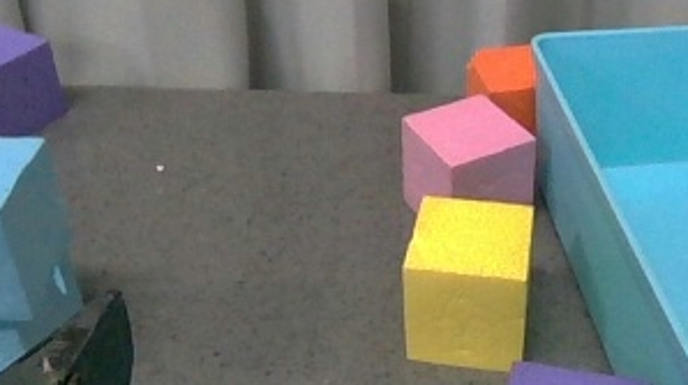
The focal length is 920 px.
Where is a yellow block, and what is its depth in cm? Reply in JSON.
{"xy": [467, 266], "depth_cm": 42.9}
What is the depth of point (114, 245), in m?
0.55
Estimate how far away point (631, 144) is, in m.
0.62
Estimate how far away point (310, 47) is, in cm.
72.3
